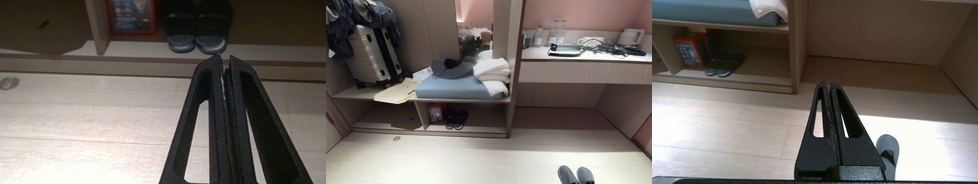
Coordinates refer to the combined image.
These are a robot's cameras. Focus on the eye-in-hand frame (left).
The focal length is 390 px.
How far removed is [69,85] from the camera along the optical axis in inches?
44.67

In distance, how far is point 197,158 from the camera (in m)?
0.898

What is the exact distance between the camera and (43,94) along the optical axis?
111.2cm

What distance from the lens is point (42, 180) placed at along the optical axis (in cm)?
90.3

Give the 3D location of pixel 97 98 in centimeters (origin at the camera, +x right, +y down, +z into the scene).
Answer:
(-17.9, 1.7, 108.7)

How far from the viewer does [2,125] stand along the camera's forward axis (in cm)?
103.5

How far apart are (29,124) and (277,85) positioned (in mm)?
687

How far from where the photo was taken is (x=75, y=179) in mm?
899

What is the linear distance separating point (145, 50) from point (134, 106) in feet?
0.568

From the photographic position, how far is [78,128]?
101.1 centimetres

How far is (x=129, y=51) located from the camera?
1.122 meters

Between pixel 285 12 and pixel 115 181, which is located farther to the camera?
pixel 285 12

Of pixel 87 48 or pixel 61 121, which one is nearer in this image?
pixel 61 121

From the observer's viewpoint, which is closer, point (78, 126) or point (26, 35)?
point (78, 126)

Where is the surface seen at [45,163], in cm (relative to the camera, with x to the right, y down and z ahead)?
(-27.7, 16.9, 93.6)

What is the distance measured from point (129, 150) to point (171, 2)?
527 mm

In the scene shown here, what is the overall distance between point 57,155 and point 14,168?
101mm
